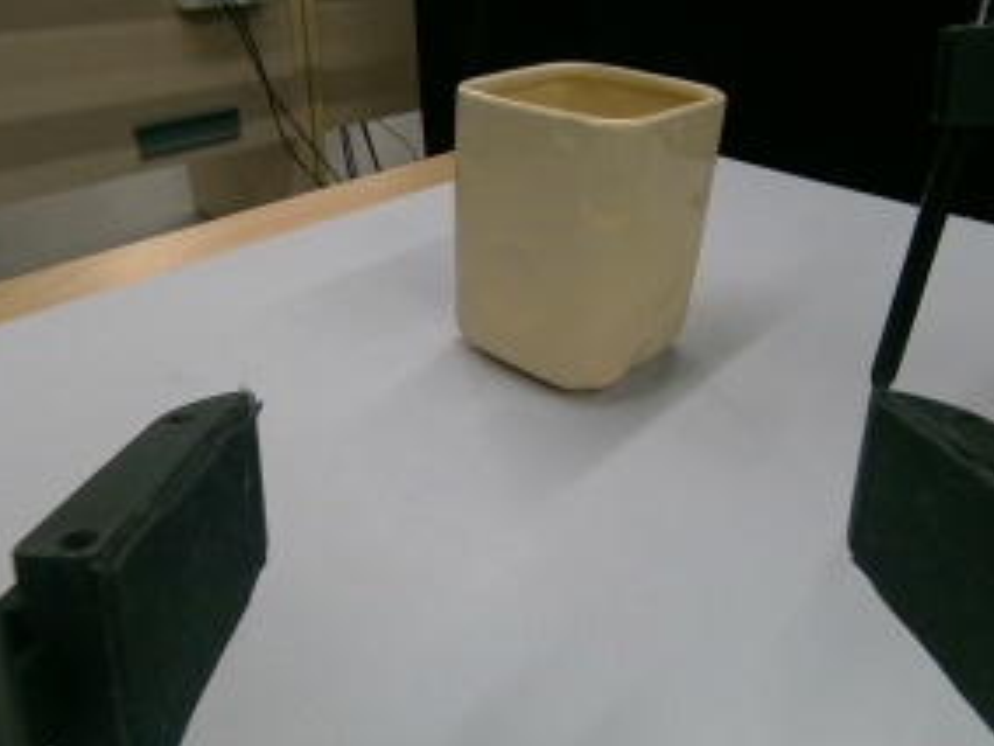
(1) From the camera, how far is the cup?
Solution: 246 millimetres.
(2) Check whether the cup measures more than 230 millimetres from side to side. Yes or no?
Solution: No.
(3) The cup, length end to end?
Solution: 136 millimetres.
